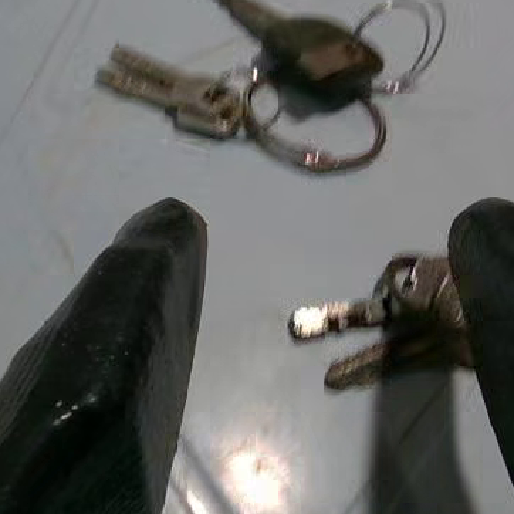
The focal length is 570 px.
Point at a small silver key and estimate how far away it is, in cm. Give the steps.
Location: (202, 104)
Edge pixels: (98, 69), (242, 117)
Size in pixels = sqrt((242 - 98)^2 + (117 - 69)^2) = 152 px
Actual size: about 4.1 cm
Depth = focal length * actual size / size in pixels = 570 * 4.1 / 152 = 15.4 cm
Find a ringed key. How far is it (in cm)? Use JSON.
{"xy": [315, 51], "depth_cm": 15.9}
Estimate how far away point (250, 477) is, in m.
0.094
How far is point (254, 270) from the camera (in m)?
0.121
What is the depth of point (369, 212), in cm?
13.8
